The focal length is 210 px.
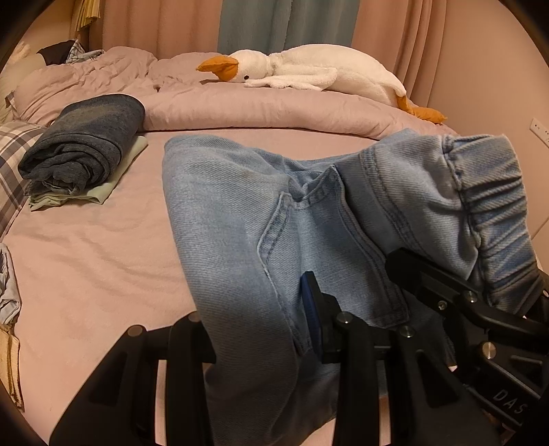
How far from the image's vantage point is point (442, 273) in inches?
2.64

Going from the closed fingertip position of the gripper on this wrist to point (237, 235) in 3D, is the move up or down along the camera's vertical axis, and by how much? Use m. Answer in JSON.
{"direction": "up", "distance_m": 0.029}

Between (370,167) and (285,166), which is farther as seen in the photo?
(285,166)

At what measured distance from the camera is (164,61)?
25.82 inches

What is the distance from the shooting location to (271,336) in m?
0.079

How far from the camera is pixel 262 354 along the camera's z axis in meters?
0.075

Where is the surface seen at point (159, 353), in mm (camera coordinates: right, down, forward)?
(-45, 50, 61)

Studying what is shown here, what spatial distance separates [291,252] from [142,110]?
0.411 metres

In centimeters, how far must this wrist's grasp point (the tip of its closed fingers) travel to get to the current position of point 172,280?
10.7

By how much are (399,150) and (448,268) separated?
6.1 cm

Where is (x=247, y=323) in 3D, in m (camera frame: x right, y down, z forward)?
(-0.011, 0.039, 0.076)

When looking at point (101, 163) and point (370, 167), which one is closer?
point (370, 167)

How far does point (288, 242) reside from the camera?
0.382 ft

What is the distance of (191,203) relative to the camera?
9.1 cm

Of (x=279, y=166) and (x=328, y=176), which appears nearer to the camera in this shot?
(x=328, y=176)

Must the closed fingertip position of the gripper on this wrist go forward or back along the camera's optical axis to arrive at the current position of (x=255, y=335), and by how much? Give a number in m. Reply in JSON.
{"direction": "back", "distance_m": 0.055}

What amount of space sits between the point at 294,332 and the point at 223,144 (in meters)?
0.113

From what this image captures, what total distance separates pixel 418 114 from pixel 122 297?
93.9 centimetres

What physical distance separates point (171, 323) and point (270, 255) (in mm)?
115

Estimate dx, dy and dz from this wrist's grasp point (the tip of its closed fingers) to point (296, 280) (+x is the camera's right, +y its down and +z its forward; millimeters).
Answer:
(12, -5, -20)

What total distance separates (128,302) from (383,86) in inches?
31.74

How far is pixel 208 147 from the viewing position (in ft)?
0.377

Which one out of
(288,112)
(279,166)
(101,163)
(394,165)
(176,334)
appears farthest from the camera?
(288,112)

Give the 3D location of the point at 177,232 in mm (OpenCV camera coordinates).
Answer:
(-42, 4, 85)

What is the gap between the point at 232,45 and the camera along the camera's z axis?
2.665 feet

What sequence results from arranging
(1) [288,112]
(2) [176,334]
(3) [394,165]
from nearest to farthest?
1. (2) [176,334]
2. (3) [394,165]
3. (1) [288,112]

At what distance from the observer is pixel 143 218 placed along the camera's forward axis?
0.220 metres
